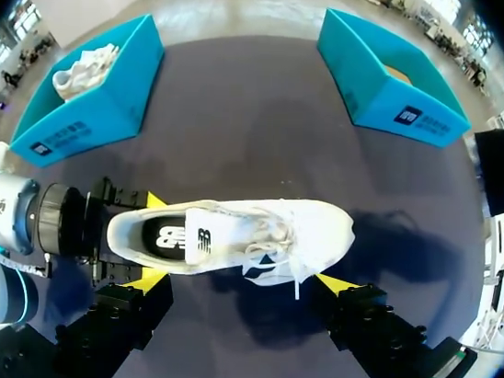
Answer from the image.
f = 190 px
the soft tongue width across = 0.039 metres
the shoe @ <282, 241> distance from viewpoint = 0.182 metres
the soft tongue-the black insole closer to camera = the soft tongue
